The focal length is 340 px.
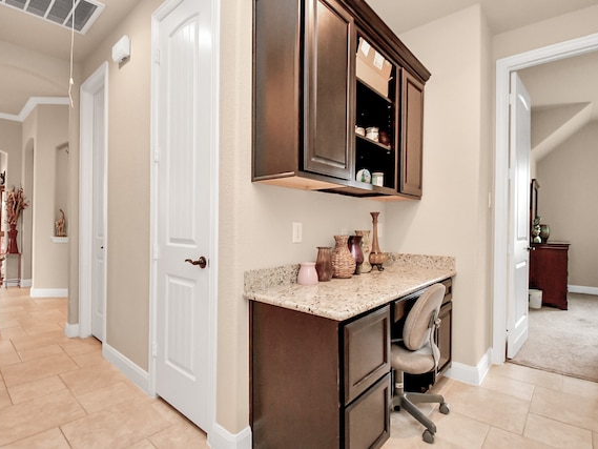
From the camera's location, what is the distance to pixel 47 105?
16.9ft

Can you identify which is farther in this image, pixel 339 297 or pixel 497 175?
pixel 497 175

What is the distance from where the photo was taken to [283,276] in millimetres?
1913

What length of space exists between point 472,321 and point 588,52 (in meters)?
2.25

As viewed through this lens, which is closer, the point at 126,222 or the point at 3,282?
the point at 126,222

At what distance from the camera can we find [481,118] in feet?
8.68

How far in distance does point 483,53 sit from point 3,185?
811 cm

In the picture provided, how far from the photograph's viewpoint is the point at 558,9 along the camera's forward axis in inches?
102

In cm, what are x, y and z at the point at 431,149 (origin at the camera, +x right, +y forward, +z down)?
(111, 285, -63)

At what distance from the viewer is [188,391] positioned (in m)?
2.01

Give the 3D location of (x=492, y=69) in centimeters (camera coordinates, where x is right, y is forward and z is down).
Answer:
(167, 295, -133)

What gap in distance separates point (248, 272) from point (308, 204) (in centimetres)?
64

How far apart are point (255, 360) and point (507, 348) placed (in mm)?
2474

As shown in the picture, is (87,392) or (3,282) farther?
(3,282)

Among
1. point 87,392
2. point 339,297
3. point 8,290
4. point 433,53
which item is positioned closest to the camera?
point 339,297

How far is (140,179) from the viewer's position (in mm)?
2468

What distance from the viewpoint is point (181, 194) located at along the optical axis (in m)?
2.08

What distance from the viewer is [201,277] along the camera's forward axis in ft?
6.20

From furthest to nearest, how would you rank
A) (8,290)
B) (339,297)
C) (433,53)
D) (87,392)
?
(8,290), (433,53), (87,392), (339,297)

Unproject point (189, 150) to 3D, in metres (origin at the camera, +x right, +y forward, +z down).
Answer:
(-0.65, 2.01, -0.44)

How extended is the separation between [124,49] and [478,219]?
3.02m

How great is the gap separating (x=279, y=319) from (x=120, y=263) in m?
1.75

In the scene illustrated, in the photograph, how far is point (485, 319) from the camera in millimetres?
2821
